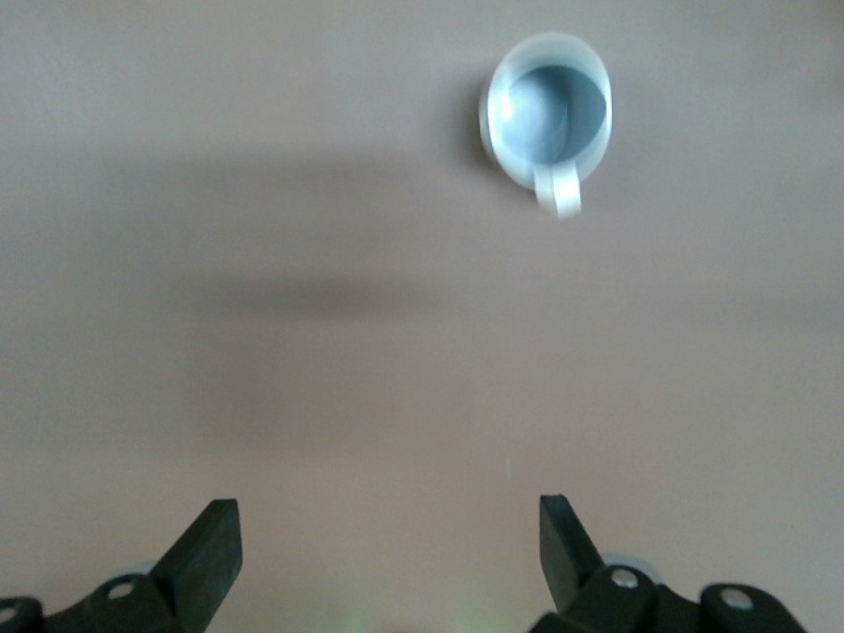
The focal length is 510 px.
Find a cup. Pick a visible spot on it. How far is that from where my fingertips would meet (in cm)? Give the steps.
Where the fingertips would meet: at (391, 504), depth ≈ 16.4 cm
Cup: at (546, 104), depth ≈ 39.8 cm
Forward = object depth - fingertip depth = 39.8 - 16.4 = 23.4 cm
Right of the fingertips ≈ 10.6 cm
Down from the fingertips ≈ -22.7 cm
Distance = sqrt(forward^2 + right^2 + down^2) = sqrt(23.4^2 + 10.6^2 + (-22.7)^2) = 34.3 cm
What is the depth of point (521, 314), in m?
0.482
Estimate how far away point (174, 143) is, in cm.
43.0
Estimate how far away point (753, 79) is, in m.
0.408
